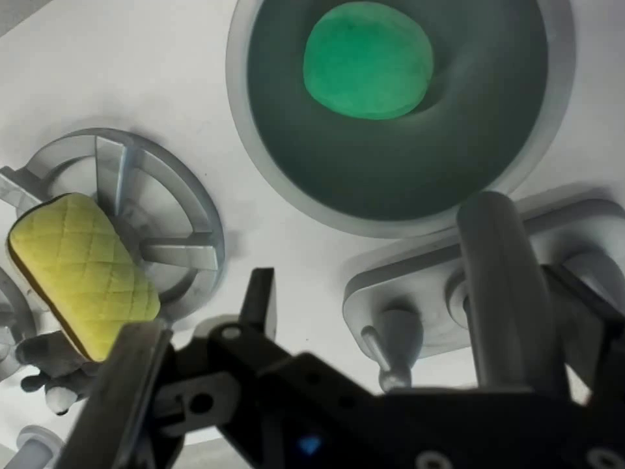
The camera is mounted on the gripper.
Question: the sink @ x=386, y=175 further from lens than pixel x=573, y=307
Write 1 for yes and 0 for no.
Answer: 1

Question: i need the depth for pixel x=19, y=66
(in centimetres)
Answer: ~27.7 centimetres

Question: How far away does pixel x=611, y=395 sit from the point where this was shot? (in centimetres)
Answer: ~8.5 centimetres

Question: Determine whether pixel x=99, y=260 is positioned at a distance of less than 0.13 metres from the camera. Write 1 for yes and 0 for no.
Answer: 0

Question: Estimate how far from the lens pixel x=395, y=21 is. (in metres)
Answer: ~0.242 metres

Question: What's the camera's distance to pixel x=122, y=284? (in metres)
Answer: ~0.254 metres

